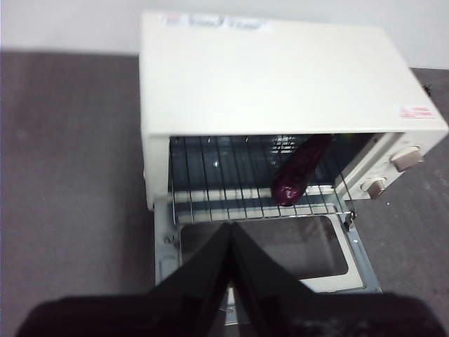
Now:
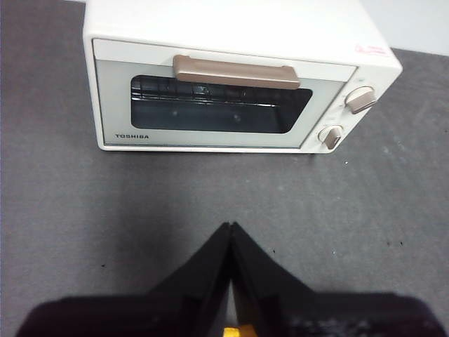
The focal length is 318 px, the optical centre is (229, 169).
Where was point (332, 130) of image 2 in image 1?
[376, 182]
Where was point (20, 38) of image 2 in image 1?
[66, 94]
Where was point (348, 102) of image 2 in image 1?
[393, 159]
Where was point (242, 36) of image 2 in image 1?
[288, 115]
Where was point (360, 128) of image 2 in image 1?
hidden
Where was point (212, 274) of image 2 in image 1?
on the gripper
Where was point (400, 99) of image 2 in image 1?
hidden
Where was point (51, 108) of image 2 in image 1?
[100, 166]
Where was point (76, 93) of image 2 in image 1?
[121, 149]
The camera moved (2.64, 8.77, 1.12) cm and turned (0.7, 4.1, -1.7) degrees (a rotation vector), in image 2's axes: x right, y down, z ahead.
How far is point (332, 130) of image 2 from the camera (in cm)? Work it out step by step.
In image 1: (376, 182)
Lens distortion: small
Corrected for the turn = (376, 182) rotated by (-0.7, -4.1, 1.7) degrees = (349, 189)
Disparity in y = 189 - 130 = 59 px
Pixels from centre = 189 - 169 = 20 px
Depth = (focal length * move down - pixels from centre * move ahead) / disparity = (318 * 8.77 - 20 * 1.12) / 59 = (2788.86 - 22.4) / 59 = 2766.46 / 59 = 46.9 cm
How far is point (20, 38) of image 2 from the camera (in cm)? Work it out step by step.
In image 1: (66, 94)
Lens distortion: small
Corrected for the turn = (66, 94) rotated by (-0.7, -4.1, 1.7) degrees = (39, 90)
Disparity in y = 90 - 38 = 52 px
Pixels from centre = 90 - 169 = -79 px
Depth = (focal length * move down - pixels from centre * move ahead) / disparity = (318 * 8.77 - (-79) * 1.12) / 52 = (2788.86 - (-88.48)) / 52 = 2877.34 / 52 = 55.3 cm
